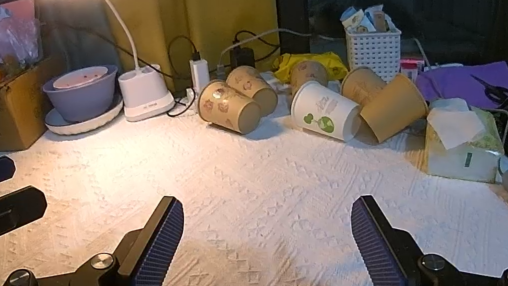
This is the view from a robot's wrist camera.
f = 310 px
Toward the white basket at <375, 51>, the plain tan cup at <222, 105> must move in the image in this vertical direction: up.
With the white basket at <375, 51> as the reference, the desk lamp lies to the left in the picture.
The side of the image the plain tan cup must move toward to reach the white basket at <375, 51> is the right.
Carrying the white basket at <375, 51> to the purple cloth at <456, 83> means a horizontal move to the right in the frame.
